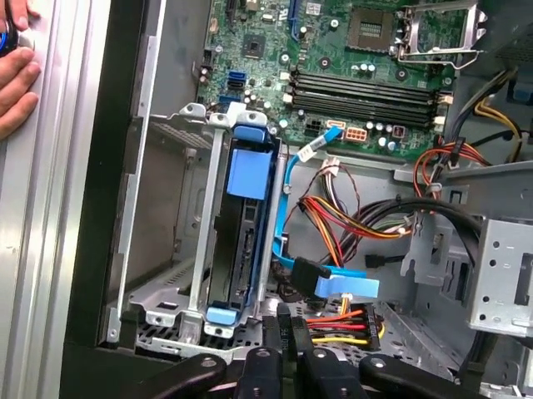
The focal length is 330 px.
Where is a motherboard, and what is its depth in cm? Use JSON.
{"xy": [313, 64], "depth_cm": 32.3}
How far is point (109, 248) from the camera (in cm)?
17.7
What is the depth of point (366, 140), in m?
0.321
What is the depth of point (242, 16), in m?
0.320
